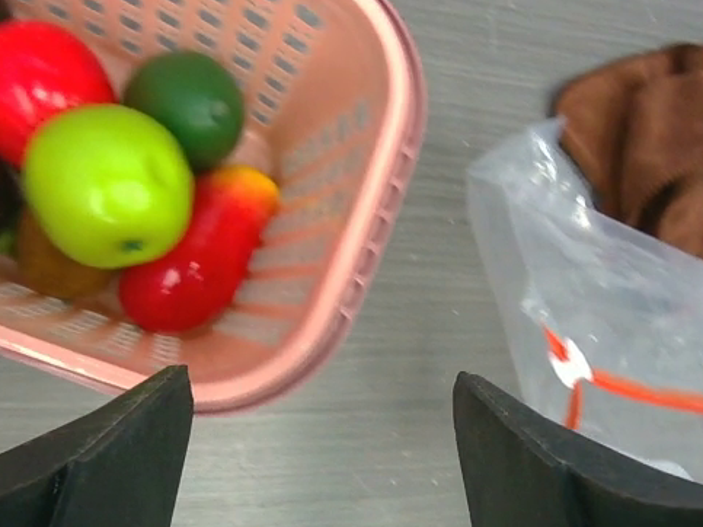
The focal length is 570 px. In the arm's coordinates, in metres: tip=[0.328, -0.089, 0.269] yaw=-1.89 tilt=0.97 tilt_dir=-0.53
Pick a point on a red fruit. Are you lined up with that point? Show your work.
Red fruit: pixel (31, 73)
Spot straight below the gripper: (265, 369)
Gap right in the picture ≈ -0.105 m
Gap up in the picture ≈ 0.145 m
Picture right, in the arm's axes = (cos(yaw), sin(yaw)) = (cos(-1.89), sin(-1.89)) = (-0.314, -0.949)
Picture up, in the arm's axes = (-sin(yaw), cos(yaw)) = (0.949, -0.314)
Move = gap right × picture right + gap up × picture up = -0.105 × (-0.314, -0.949) + 0.145 × (0.949, -0.314) = (0.171, 0.054) m
Target = tip + move = (0.328, -0.089) + (0.171, 0.054) = (0.499, -0.035) m
Length of the move = √(0.171² + 0.054²) = 0.179 m
Lined up (within 0.02 m)? 0.179 ≥ 0.02, so no
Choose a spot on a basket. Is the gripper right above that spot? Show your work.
Basket: pixel (358, 197)
Spot straight below the gripper: (265, 369)
Gap right in the picture ≈ 0.037 m
Gap up in the picture ≈ 0.071 m
Picture right, in the arm's axes = (cos(yaw), sin(yaw)) = (cos(-1.89), sin(-1.89)) = (-0.314, -0.949)
Picture up, in the arm's axes = (-sin(yaw), cos(yaw)) = (0.949, -0.314)
Move = gap right × picture right + gap up × picture up = 0.037 × (-0.314, -0.949) + 0.071 × (0.949, -0.314) = (0.056, -0.057) m
Target = tip + move = (0.328, -0.089) + (0.056, -0.057) = (0.384, -0.146) m
Length of the move = √(0.056² + (-0.057)²) = 0.080 m
Lined up (within 0.02 m)? 0.080 ≥ 0.02, so no
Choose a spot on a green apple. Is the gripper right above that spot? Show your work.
Green apple: pixel (108, 182)
Spot straight below the gripper: (265, 369)
Gap right in the picture ≈ -0.064 m
Gap up in the picture ≈ 0.082 m
Picture right, in the arm's axes = (cos(yaw), sin(yaw)) = (cos(-1.89), sin(-1.89)) = (-0.314, -0.949)
Picture up, in the arm's axes = (-sin(yaw), cos(yaw)) = (0.949, -0.314)
Move = gap right × picture right + gap up × picture up = -0.064 × (-0.314, -0.949) + 0.082 × (0.949, -0.314) = (0.098, 0.035) m
Target = tip + move = (0.328, -0.089) + (0.098, 0.035) = (0.426, -0.054) m
Length of the move = √(0.098² + 0.035²) = 0.104 m
Lined up (within 0.02 m)? 0.104 ≥ 0.02, so no
